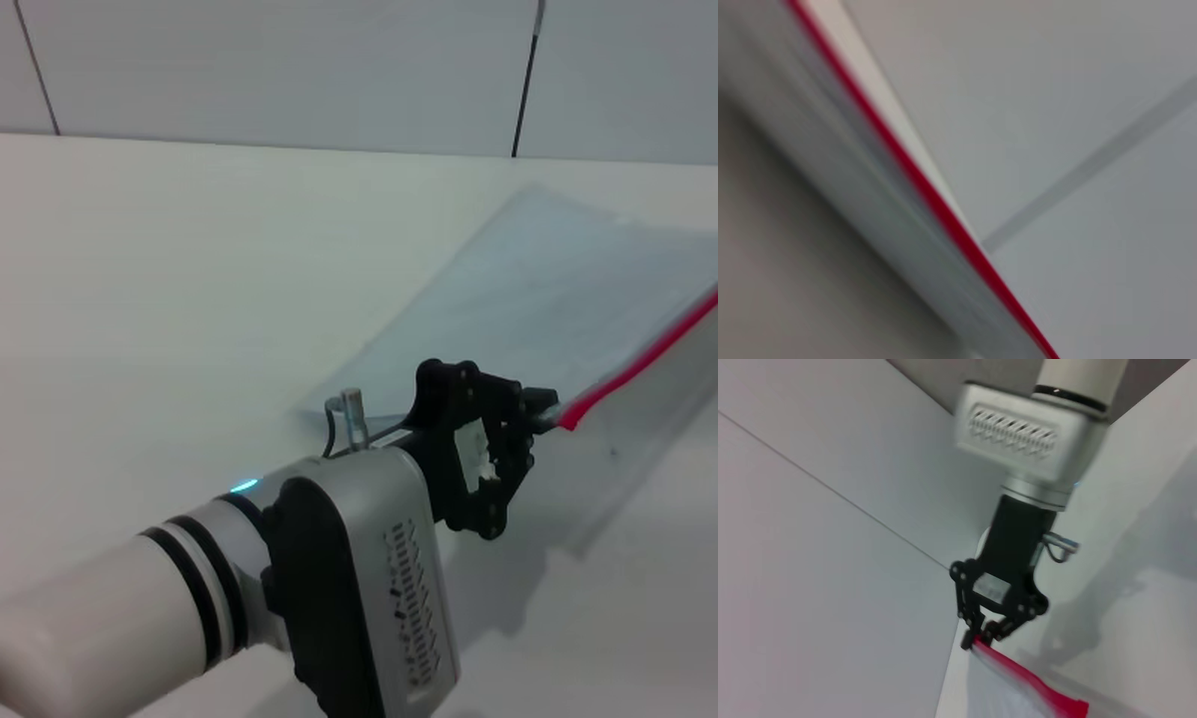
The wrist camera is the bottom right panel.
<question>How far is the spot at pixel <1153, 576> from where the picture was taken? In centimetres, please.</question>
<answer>Roughly 39.5 centimetres.</answer>
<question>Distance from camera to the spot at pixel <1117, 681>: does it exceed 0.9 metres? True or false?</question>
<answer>false</answer>
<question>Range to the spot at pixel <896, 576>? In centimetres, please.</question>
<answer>69.1 centimetres from the camera.</answer>
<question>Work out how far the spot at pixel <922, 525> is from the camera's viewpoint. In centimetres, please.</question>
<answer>About 75.3 centimetres from the camera.</answer>
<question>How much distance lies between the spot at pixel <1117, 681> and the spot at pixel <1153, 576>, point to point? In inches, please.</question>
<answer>approx 3.7 inches</answer>
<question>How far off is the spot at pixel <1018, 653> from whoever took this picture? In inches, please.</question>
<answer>21.0 inches from the camera.</answer>
